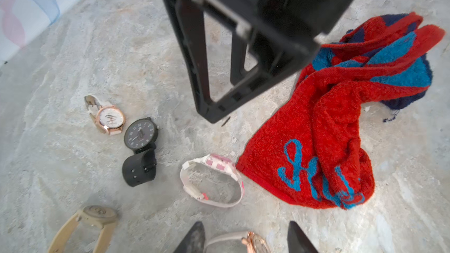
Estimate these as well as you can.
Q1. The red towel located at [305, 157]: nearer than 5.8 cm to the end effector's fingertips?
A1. no

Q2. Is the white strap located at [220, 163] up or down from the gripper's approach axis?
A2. In gripper coordinates, the vertical direction toward the white strap located at [220, 163] is down.

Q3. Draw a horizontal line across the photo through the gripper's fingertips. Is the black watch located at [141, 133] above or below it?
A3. In the photo, the black watch located at [141, 133] is above the gripper's fingertips.

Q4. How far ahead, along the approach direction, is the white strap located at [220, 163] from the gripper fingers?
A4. Only counting the approach direction, the white strap located at [220, 163] is forward of the fingertip plane by 9.2 cm.

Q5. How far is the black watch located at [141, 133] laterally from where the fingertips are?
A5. Compared with the fingertips, the black watch located at [141, 133] sits off to the side by 12.9 cm to the left.

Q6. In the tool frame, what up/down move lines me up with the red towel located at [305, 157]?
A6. The up/down move of the end effector in its own frame that lines it up with the red towel located at [305, 157] is 2.6 cm down.

